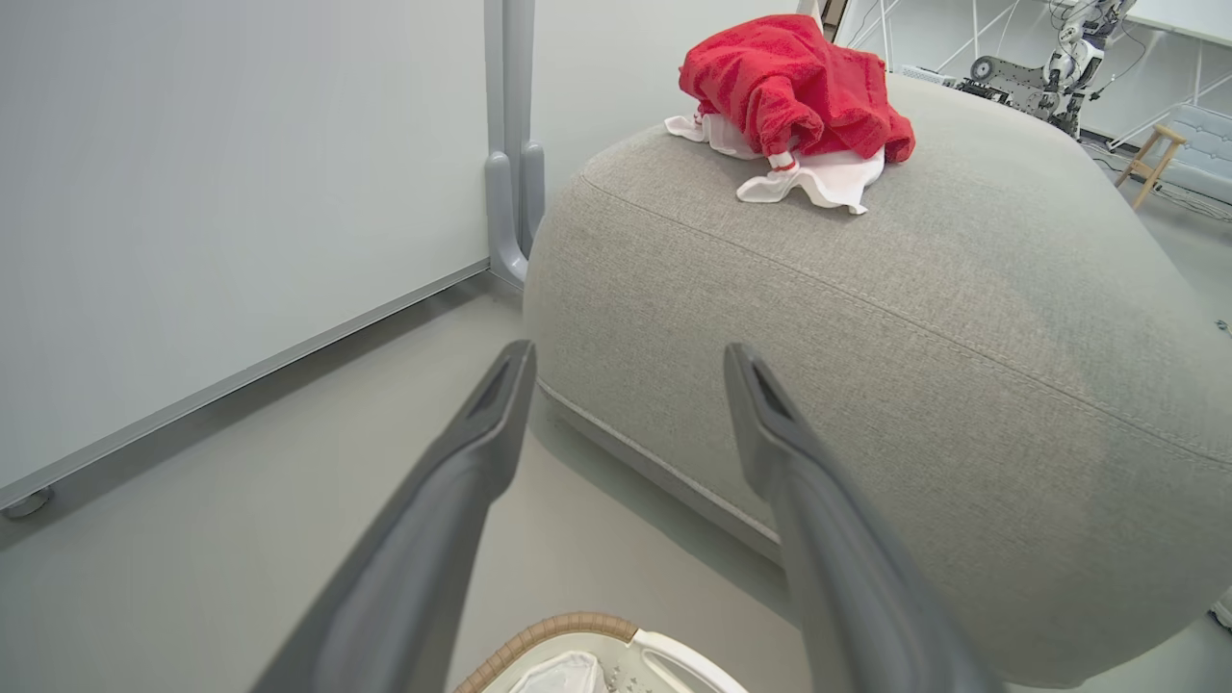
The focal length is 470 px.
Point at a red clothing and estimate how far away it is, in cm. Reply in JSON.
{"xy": [789, 85], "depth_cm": 31.6}
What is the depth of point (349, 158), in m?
0.48
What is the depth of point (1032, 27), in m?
2.63
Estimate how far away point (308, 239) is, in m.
0.49
